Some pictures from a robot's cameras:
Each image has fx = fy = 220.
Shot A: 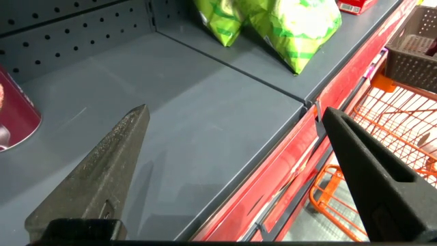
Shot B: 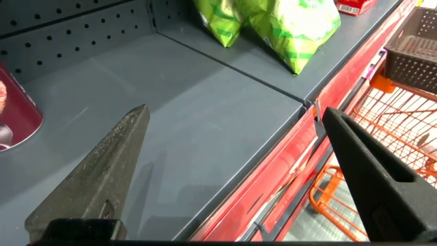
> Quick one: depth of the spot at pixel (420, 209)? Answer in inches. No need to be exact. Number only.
3
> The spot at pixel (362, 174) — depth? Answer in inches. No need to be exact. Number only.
3
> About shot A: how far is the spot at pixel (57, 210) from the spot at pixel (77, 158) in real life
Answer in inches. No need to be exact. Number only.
6
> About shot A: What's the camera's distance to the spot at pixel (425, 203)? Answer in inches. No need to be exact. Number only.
3
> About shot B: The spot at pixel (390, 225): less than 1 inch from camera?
no
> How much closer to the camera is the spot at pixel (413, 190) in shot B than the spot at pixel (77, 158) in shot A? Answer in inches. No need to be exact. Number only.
5
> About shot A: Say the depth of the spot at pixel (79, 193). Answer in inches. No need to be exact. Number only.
3
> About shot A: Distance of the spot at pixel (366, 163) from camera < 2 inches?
no
